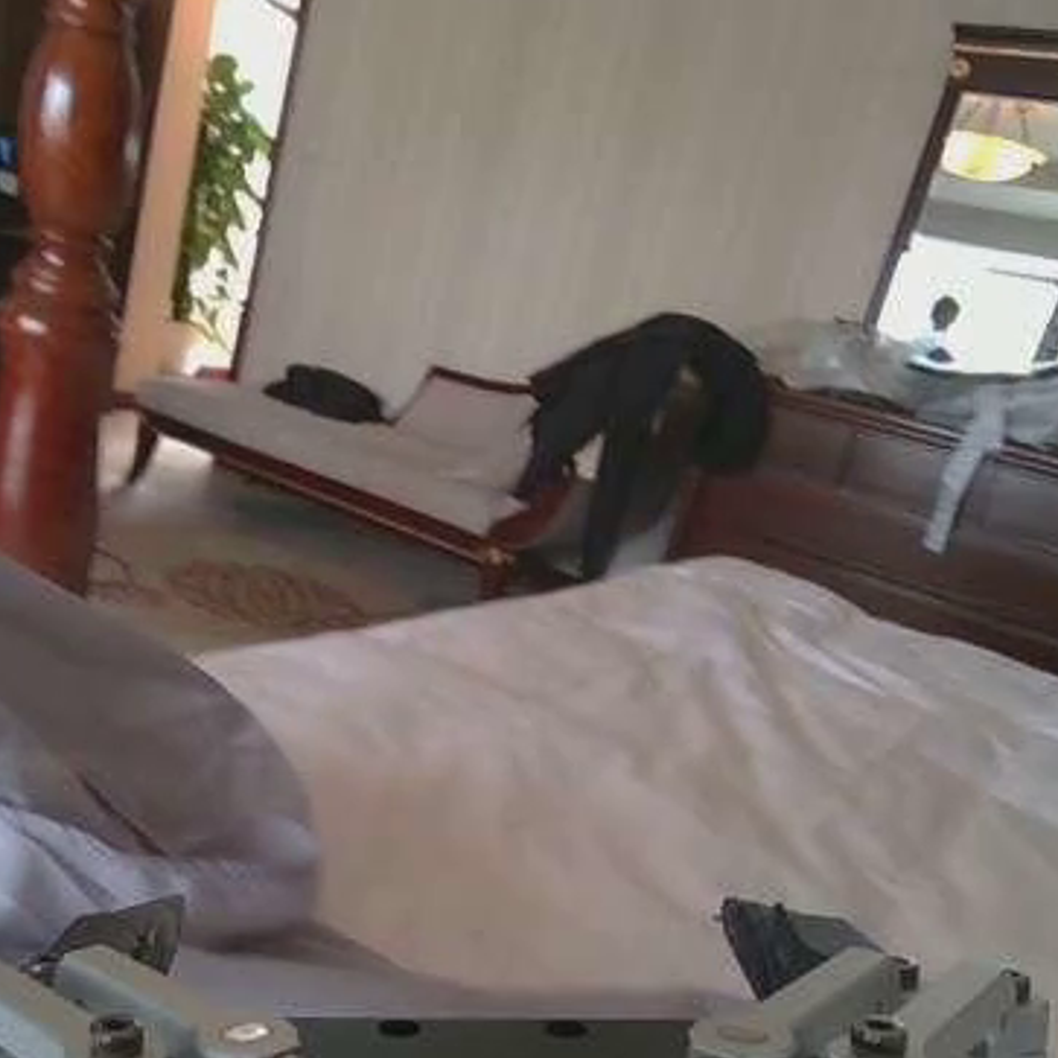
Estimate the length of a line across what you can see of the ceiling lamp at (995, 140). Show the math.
Physical size: about 21.4 cm
Edges: (995, 100), (995, 182)
Size in the image = 182 - 100 = 82 px
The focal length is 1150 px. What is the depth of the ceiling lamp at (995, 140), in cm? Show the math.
Distance = focal length * physical size / size in the image = 1150 * 21.4 / 82 = 300.1 cm
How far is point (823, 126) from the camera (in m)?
3.356
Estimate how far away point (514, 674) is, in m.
0.949
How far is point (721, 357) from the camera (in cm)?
301.3
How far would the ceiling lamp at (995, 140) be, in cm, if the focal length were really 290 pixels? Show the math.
Distance = focal length * physical size / size in the image = 290 * 21.4 / 82 = 75.7 cm
